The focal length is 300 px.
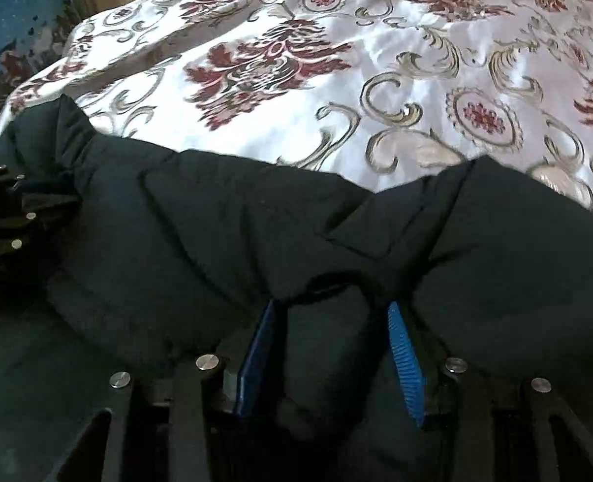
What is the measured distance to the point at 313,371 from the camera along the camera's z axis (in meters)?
0.099

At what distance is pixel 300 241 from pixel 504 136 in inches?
6.48

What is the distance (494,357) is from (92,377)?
171mm

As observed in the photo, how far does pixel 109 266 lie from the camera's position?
14.1 centimetres

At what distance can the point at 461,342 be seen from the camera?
9.4cm

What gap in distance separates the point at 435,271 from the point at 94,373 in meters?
0.161

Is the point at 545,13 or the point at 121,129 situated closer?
the point at 121,129

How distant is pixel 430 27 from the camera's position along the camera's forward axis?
0.251 m

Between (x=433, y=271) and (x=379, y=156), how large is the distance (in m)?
0.084

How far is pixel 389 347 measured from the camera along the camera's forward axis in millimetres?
105

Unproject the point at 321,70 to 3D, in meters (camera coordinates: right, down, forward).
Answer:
(0.018, -0.142, 0.226)

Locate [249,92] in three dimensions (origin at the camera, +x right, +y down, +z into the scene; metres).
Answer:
(-0.041, -0.120, 0.227)

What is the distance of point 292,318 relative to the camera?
0.114 m

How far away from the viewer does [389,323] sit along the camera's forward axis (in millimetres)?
107

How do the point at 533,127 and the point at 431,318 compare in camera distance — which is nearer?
the point at 431,318

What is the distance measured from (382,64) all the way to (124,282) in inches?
9.73

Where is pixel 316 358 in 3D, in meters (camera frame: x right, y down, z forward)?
(0.006, 0.041, 0.101)

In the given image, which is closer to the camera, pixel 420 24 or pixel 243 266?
pixel 243 266

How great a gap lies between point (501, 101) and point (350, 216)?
0.183m

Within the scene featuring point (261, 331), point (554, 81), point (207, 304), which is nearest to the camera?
point (261, 331)

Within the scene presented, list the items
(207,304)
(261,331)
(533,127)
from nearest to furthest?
(261,331), (207,304), (533,127)

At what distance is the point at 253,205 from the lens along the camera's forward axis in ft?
0.462

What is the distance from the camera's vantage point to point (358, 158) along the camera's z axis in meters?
0.171
